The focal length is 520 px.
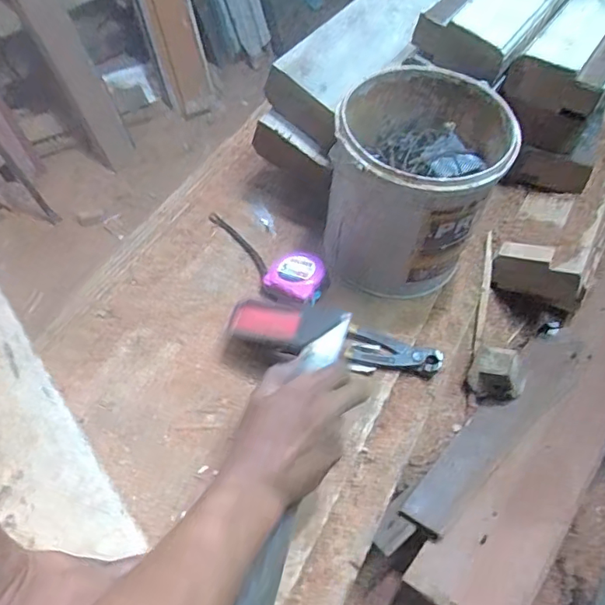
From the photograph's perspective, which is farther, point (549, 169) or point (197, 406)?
point (549, 169)

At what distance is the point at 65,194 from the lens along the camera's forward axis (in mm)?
1571

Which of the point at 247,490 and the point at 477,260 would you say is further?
the point at 477,260

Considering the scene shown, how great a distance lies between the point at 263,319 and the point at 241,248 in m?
0.144

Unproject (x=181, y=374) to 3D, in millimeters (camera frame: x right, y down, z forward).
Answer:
(-128, 76, 551)

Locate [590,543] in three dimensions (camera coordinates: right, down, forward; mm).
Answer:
(349, 292, 633)

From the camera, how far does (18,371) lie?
49.0cm

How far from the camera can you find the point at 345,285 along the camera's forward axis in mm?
636

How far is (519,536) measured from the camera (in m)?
0.529

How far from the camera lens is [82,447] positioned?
45.6cm

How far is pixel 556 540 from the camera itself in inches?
20.38

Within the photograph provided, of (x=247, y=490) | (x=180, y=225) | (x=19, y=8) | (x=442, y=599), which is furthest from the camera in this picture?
(x=19, y=8)

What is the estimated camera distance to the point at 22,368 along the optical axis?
491mm

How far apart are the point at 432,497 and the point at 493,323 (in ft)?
0.823

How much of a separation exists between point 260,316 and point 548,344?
0.400m

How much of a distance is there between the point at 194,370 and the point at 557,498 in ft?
1.324

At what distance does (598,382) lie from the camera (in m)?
0.641

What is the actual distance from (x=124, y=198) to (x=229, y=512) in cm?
136.2

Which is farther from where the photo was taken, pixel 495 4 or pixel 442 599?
pixel 495 4

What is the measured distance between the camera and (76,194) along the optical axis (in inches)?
61.93

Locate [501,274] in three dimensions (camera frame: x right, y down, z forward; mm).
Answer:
(254, -36, 666)

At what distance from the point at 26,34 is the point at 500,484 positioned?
1.633 m

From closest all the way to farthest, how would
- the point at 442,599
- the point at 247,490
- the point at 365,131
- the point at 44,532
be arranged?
the point at 247,490, the point at 44,532, the point at 442,599, the point at 365,131
